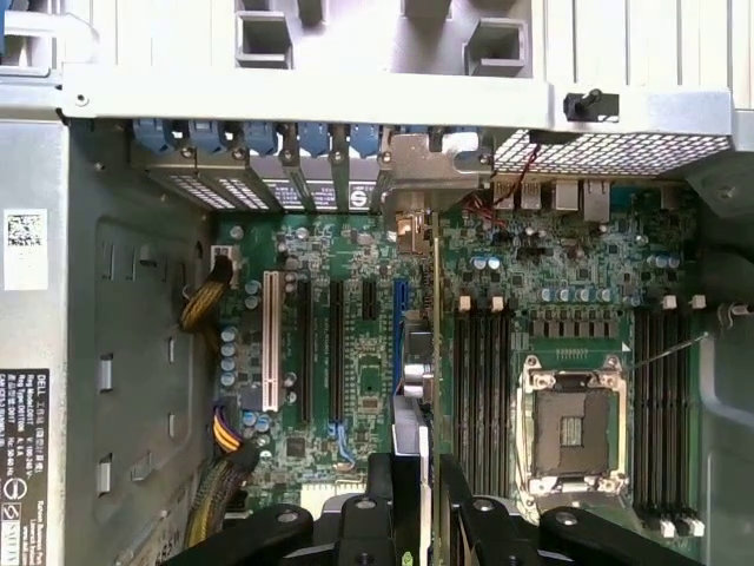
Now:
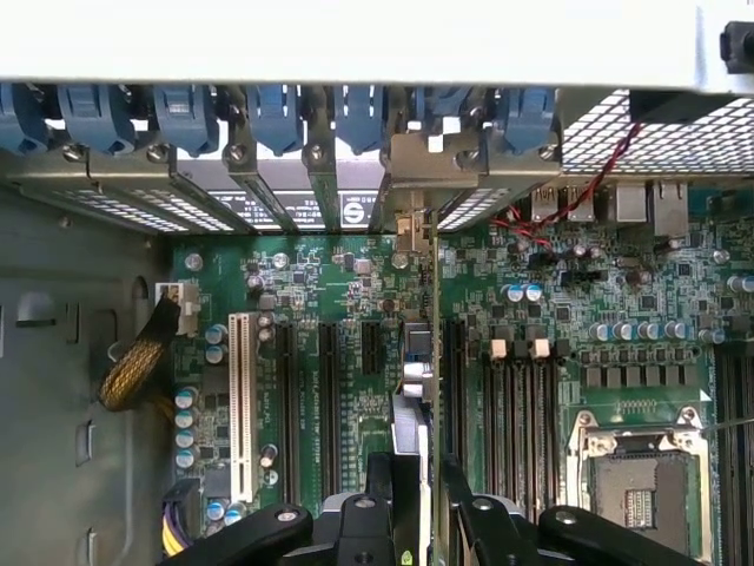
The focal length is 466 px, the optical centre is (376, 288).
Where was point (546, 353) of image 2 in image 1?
[500, 307]
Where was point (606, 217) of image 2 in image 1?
[550, 206]
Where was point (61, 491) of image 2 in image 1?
[158, 378]
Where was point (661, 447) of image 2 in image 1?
[590, 385]
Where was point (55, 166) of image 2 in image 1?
[176, 160]
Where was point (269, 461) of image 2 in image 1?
[290, 383]
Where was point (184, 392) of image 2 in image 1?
[228, 329]
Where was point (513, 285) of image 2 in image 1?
[478, 257]
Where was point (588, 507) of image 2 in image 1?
[532, 429]
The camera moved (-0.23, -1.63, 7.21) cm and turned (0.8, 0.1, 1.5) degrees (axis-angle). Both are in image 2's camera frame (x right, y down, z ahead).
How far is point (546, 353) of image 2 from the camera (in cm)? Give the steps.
Match in image 1: (500, 307)
Lens distortion: small
With the camera's turn undone = (500, 307) rotated by (-0.8, -0.1, -1.5) degrees = (500, 310)
Disparity in x = 500 − 546 = -46 px
Pixels from centre = 500 − 376 = 124 px
Depth = (focal length × move right − pixels from centre × move ahead) ÷ disparity = (466 × (-0.23) − 124 × 7.21) ÷ (-46) = (-107.18 − 894.04) ÷ (-46) = -1001.22 ÷ (-46) = 21.8 cm
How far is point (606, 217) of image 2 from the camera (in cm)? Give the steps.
Match in image 1: (550, 206)
Lens distortion: small
With the camera's turn undone = (550, 206) rotated by (-0.8, -0.1, -1.5) degrees = (547, 208)
Disparity in x = 547 − 606 = -59 px
Pixels from centre = 547 − 376 = 171 px
Depth = (focal length × move right − pixels from centre × move ahead) ÷ disparity = (466 × (-0.23) − 171 × 7.21) ÷ (-59) = (-107.18 − 1232.91) ÷ (-59) = -1340.09 ÷ (-59) = 22.7 cm
